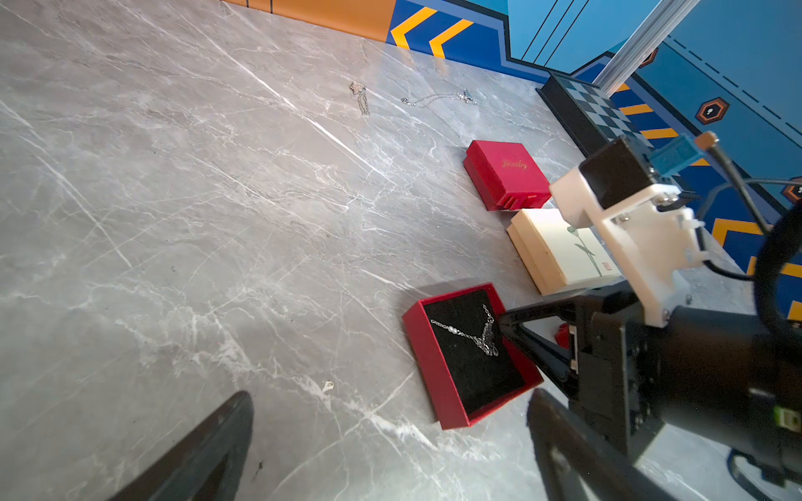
> With a tolerance of 0.049 meters, is the gripper pointed at the jewelry box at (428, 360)? (yes/no)
no
> Is the gripper going to be short of the jewelry box even after moving 0.13 meters in the direction it points? (yes/no)
no
